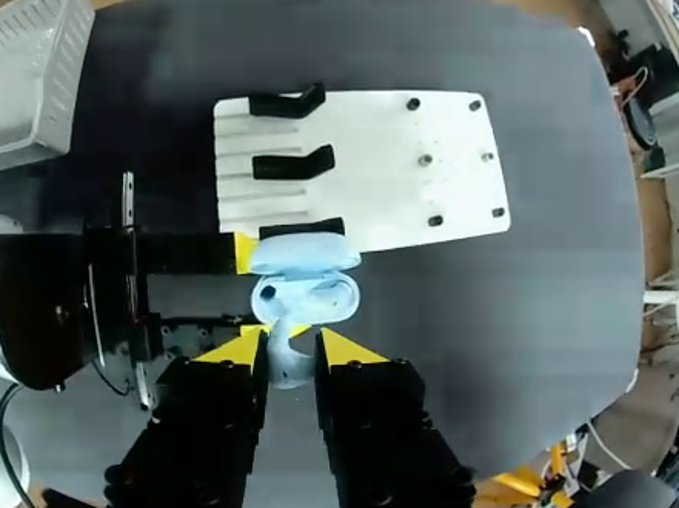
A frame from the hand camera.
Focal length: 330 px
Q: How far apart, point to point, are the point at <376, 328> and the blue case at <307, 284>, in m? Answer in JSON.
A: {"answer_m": 0.172}
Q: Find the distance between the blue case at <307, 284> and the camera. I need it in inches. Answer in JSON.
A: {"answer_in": 5.8}
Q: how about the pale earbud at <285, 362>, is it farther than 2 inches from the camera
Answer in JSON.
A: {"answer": true}
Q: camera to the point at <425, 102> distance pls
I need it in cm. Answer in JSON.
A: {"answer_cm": 31.1}
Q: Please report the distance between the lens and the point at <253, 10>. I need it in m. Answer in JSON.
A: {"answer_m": 0.286}
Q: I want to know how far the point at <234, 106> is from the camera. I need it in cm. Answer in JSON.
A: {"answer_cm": 27.5}
